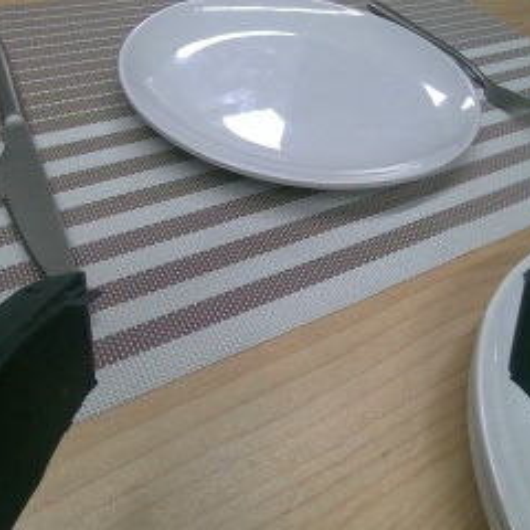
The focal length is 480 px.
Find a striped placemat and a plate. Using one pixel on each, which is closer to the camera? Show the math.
Striped placemat: pixel (224, 257), depth ≈ 19.7 cm
Plate: pixel (292, 89), depth ≈ 28.0 cm
Comparison: 19.7 < 28.0
Closer to the camera: striped placemat
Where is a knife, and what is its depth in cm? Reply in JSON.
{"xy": [20, 177], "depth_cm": 20.9}
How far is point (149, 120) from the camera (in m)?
0.221
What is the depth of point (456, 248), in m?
0.215
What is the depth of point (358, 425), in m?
0.157
